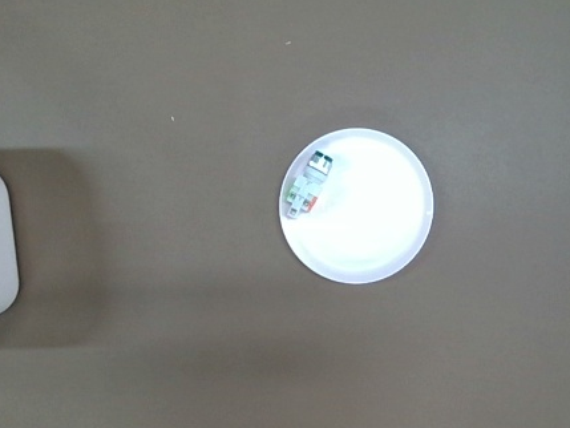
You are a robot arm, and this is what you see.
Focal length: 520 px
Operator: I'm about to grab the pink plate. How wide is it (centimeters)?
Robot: 18.7
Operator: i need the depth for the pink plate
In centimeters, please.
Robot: 63.5
